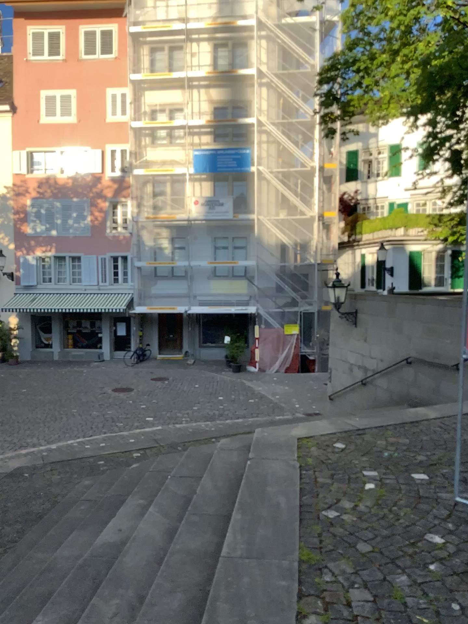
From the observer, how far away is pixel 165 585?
2357 mm

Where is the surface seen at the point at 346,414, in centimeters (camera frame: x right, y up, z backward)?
(108, -104, -486)

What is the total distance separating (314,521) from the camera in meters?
2.70

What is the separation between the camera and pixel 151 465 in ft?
15.9

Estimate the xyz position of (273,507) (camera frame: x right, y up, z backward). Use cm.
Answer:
(22, -112, -283)

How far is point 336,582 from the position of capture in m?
2.18

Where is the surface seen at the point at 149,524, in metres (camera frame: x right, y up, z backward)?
(-0.55, -1.42, -3.31)

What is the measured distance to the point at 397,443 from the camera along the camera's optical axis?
12.9 feet

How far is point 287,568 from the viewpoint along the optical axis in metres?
2.22

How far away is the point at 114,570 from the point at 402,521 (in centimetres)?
158

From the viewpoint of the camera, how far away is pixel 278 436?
4.24 m

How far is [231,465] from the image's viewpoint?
12.7 feet

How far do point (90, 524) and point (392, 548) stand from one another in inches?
93.3

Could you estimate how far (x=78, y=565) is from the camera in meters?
3.12
